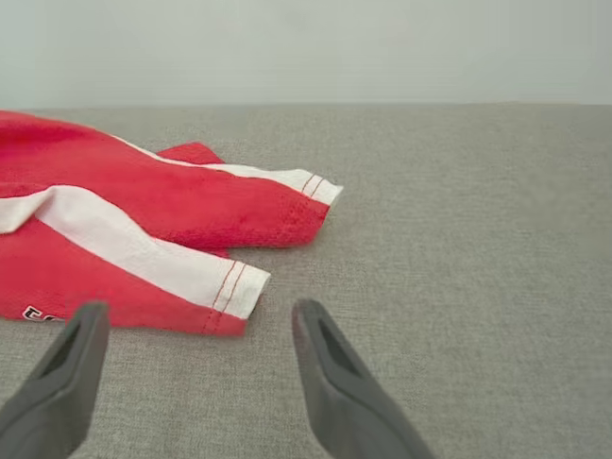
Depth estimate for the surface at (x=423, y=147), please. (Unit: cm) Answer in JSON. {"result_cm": 35.0}
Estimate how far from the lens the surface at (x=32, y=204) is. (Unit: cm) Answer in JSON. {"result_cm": 21.8}
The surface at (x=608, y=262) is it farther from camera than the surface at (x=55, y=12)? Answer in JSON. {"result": false}
